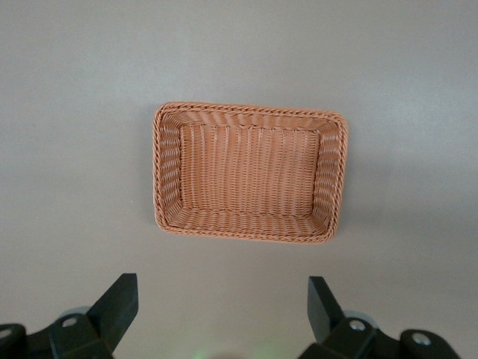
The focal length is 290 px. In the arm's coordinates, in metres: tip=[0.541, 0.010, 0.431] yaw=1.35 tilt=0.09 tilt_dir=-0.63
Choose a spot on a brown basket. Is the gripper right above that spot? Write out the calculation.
Brown basket: pixel (251, 172)
Going straight down, the gripper lands at: (244, 177)
Gap right in the picture ~ 0.015 m
Gap up in the picture ~ 0.010 m
Picture right, in the arm's axes = (cos(yaw), sin(yaw)) = (cos(1.35), sin(1.35)) = (0.219, 0.976)
Picture up, in the arm's axes = (-sin(yaw), cos(yaw)) = (-0.976, 0.219)
Move = gap right * picture right + gap up * picture up = 0.015 * (0.219, 0.976) + 0.010 * (-0.976, 0.219) = (-0.006, 0.017) m
New position = tip + move = (0.541, 0.010) + (-0.006, 0.017) = (0.535, 0.027) m
Distance to move = sqrt((-0.006)**2 + 0.017**2) = 0.018 m
Lined up (within 0.02 m)? 0.018 < 0.02, so yes
